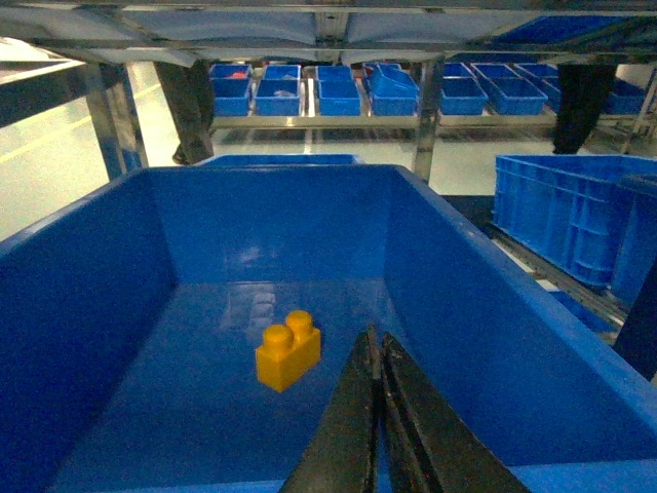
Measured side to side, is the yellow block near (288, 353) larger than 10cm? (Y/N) N
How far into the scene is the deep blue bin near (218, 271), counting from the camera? Close to 58.8cm.
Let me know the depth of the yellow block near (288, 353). It's about 38.6cm away.
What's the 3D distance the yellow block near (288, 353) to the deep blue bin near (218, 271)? About 24.6cm.
